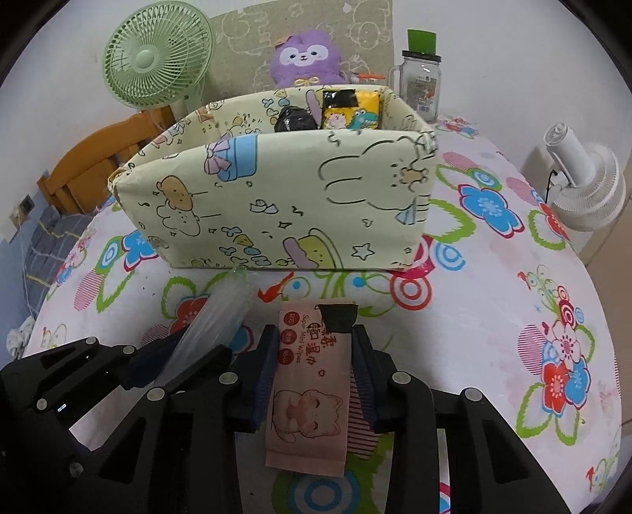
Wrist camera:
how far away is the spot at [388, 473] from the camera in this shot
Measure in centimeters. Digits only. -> 8.8
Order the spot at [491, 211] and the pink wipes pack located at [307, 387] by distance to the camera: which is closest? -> pink wipes pack located at [307, 387]
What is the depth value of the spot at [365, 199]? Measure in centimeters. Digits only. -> 11.3
